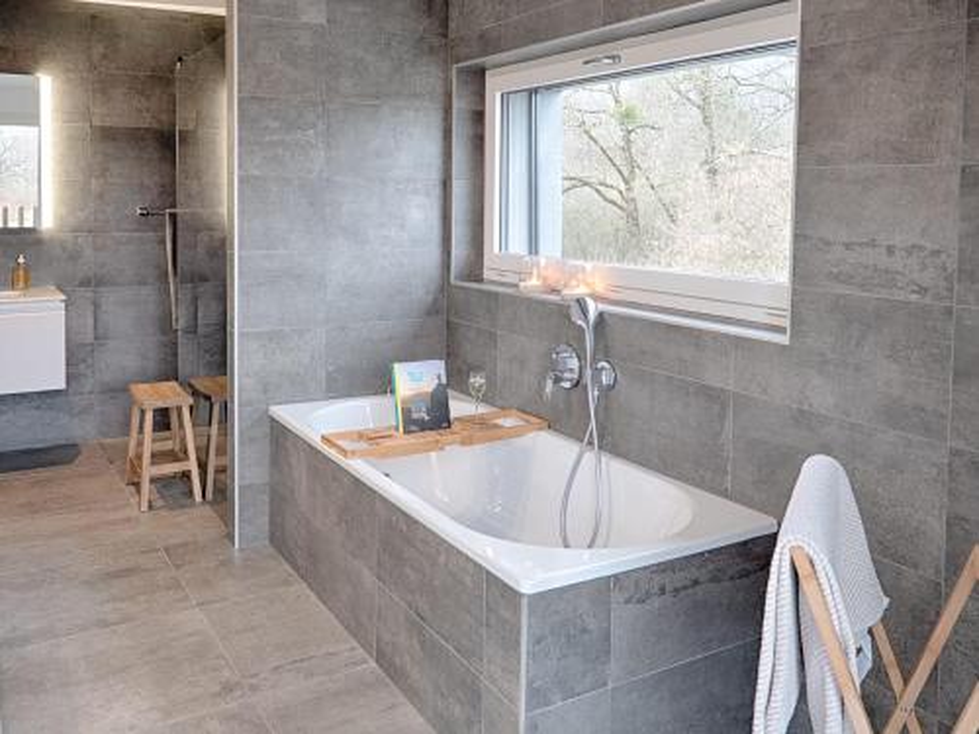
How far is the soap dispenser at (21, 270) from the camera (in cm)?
516.8
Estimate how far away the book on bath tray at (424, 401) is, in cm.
355.9
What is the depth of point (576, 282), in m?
3.650
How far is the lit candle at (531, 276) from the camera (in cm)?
381.4
